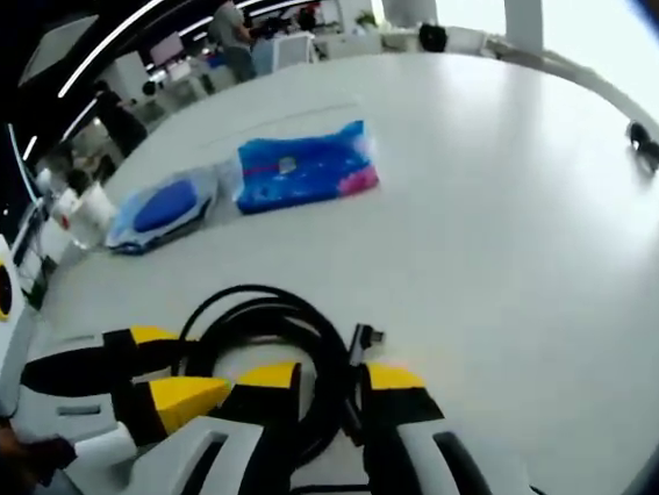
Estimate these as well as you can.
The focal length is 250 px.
1. how far apart pixel (207, 267) and pixel (245, 90)
(in millimeters)
About 696 millimetres
2. how far apart pixel (471, 273) and pixel (356, 385)
(in millimeters)
About 101 millimetres
3. how far apart pixel (412, 253) and pixel (510, 127)
(in millimeters)
About 286 millimetres
4. how far away is pixel (356, 385) from the camera in this shot
(in millimeters)
About 112 millimetres
5. is pixel (412, 253) further away than 300 millimetres from cam
No
6. Depth to pixel (289, 271), please. (in millimeters)
About 172 millimetres
7. Depth estimate for pixel (471, 273), please. (in millimeters)
About 142 millimetres
8. Hey, which is nearer the camera, pixel (207, 267) or pixel (510, 127)?
Pixel (207, 267)
